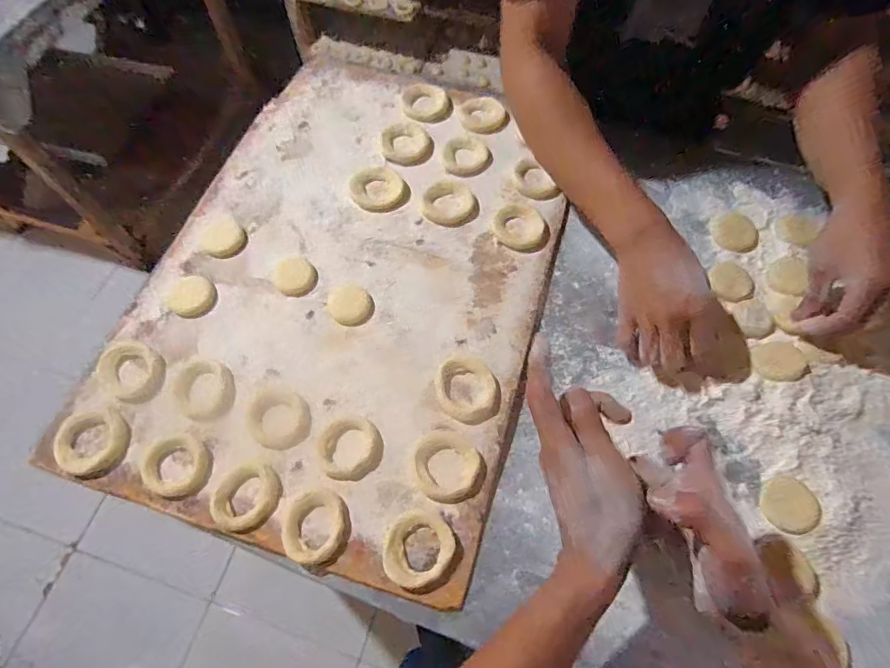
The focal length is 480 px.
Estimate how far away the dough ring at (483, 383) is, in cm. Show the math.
Opposite edges: (467, 357), (467, 424)
True span ≈ 6.7 cm
Span in pixels = 424 - 357 = 67 px
Depth = focal length * true span / span in pixels = 480 * 6.7 / 67 = 48.0 cm
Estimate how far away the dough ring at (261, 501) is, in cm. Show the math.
Opposite edges: (210, 498), (280, 498)
True span ≈ 6.4 cm
Span in pixels = 280 - 210 = 70 px
Depth = focal length * true span / span in pixels = 480 * 6.4 / 70 = 43.9 cm
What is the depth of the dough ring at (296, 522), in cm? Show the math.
Opposite edges: (315, 490), (315, 566)
True span ≈ 6.8 cm
Span in pixels = 566 - 490 = 76 px
Depth = focal length * true span / span in pixels = 480 * 6.8 / 76 = 42.9 cm
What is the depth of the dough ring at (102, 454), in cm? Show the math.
Opposite edges: (52, 444), (128, 444)
True span ≈ 7.2 cm
Span in pixels = 128 - 52 = 76 px
Depth = focal length * true span / span in pixels = 480 * 7.2 / 76 = 45.5 cm
